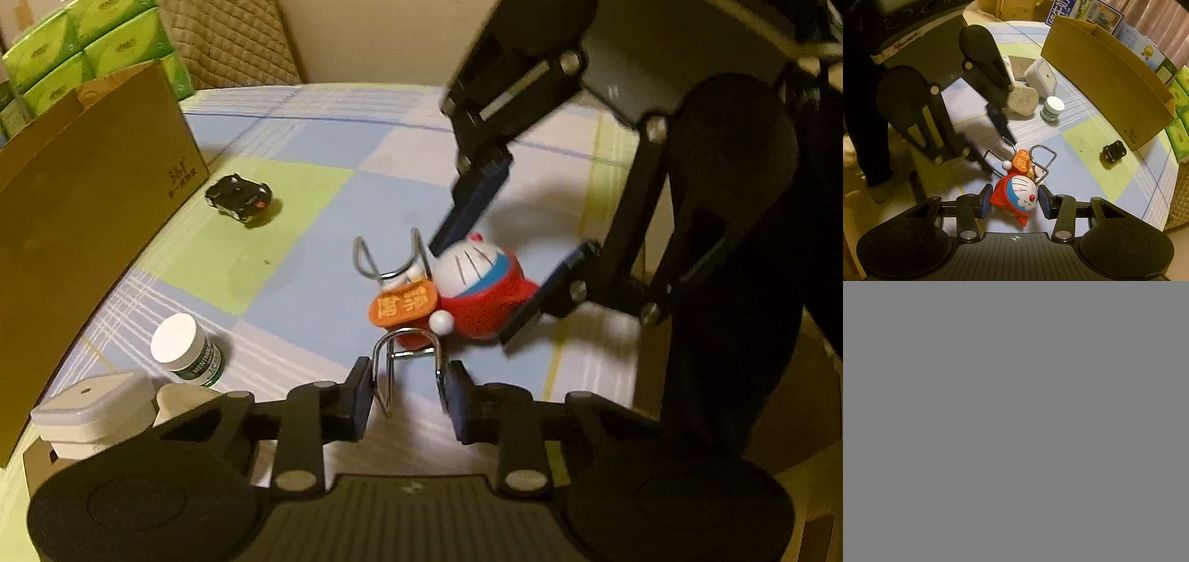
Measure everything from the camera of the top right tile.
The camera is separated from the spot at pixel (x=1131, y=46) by 398 mm.
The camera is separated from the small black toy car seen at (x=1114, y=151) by 242 mm.
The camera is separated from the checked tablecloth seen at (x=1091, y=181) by 225 mm.
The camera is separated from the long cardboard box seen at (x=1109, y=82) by 263 mm.
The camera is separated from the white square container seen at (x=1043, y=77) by 250 mm.
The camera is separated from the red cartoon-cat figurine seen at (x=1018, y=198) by 131 mm.
